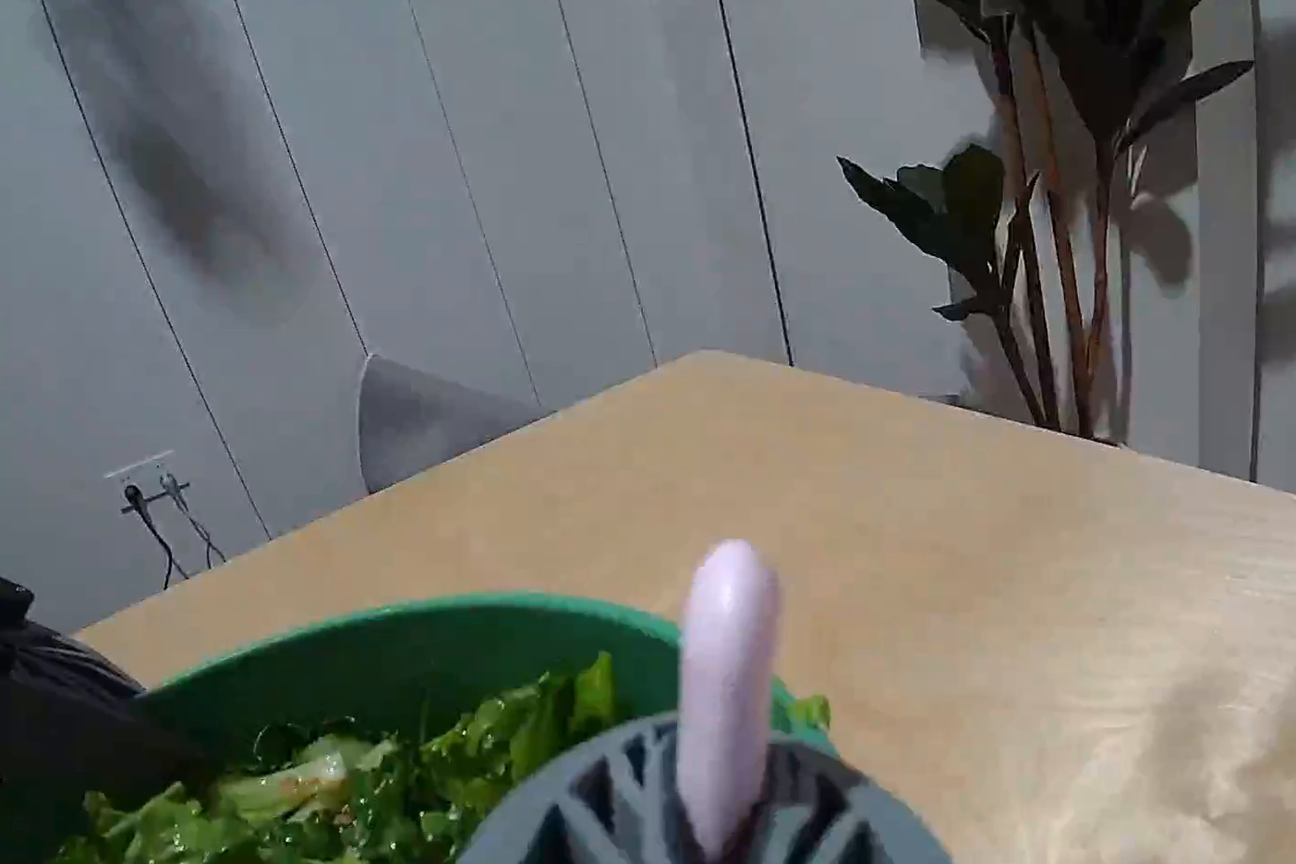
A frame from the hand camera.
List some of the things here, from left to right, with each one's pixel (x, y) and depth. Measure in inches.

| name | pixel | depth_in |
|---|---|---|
| white power outlet | [151, 475] | 80.7 |
| gray chair | [410, 420] | 88.2 |

